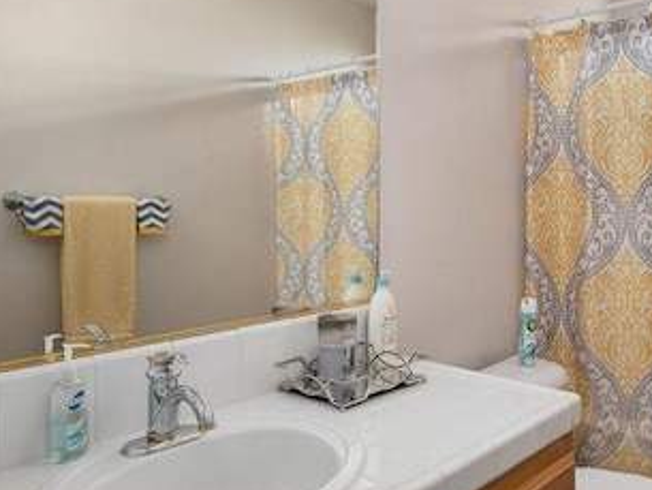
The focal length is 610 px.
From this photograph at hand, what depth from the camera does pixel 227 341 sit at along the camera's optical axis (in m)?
1.25

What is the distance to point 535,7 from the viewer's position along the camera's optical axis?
2.15 meters

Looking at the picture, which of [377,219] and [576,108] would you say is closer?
[377,219]

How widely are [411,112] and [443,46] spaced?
0.84ft

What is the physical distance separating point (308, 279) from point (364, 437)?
0.48 meters

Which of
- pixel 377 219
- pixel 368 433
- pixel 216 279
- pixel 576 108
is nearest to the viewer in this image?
pixel 368 433

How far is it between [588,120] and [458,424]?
4.17 ft

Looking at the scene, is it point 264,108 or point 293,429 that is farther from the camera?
point 264,108

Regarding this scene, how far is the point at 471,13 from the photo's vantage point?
1860 mm

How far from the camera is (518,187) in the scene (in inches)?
82.5

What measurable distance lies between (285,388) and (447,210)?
0.78 m

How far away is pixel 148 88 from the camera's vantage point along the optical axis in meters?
1.16

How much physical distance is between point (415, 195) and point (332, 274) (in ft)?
1.23

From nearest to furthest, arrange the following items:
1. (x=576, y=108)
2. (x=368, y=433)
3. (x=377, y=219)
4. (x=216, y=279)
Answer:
(x=368, y=433) → (x=216, y=279) → (x=377, y=219) → (x=576, y=108)

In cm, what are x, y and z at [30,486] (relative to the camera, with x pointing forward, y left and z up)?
(90, 42, -35)

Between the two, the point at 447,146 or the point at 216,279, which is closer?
the point at 216,279

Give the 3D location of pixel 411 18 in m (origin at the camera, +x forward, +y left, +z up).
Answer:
(1.66, -0.24, 0.61)

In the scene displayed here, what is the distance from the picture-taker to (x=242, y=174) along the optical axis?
51.3 inches

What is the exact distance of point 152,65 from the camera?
1162 millimetres

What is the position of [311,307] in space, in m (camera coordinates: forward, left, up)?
(1.44, 0.03, -0.15)

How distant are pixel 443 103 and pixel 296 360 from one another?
0.88 meters

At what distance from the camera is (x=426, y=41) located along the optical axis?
1.71 metres

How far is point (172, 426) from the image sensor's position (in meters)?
1.05
